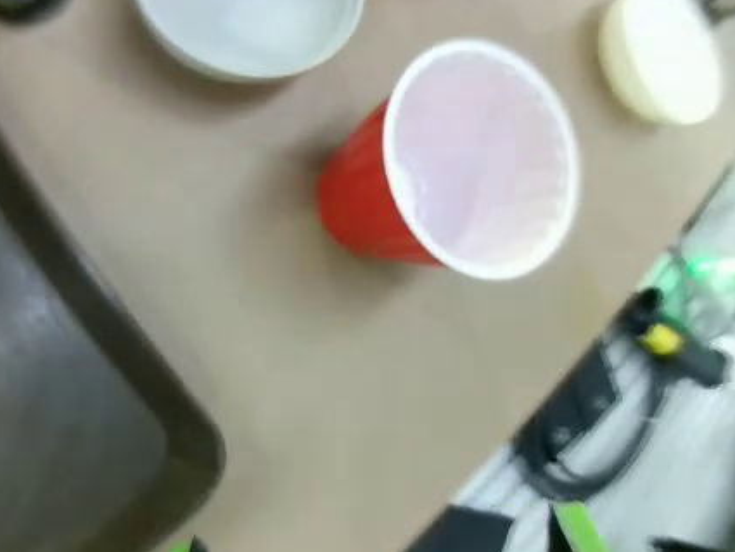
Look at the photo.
Depth ordering question: the point at (469, 423) in front of the point at (128, 14) relative to the camera? (yes/no)

No

Camera distance of the point at (422, 324)?

About 403 mm

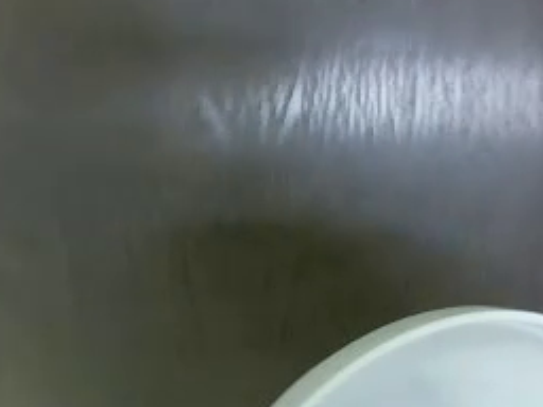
Camera distance of the point at (34, 39)?

About 214 mm

